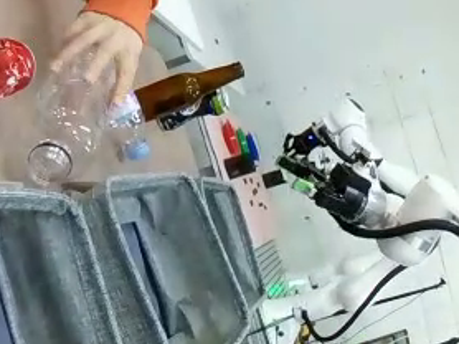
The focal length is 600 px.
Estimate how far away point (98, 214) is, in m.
0.527
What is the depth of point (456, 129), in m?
3.256
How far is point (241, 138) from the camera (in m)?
2.549
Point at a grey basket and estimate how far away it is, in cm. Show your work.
Position in the image: (228, 204)
Edges: (213, 179), (261, 300)
Span in pixels = √((261 - 213)² + (300 - 179)²) = 130 px
True span ≈ 24.9 cm
Distance from the camera = focal length × true span / span in pixels = 600 × 24.9 / 130 = 114.9 cm
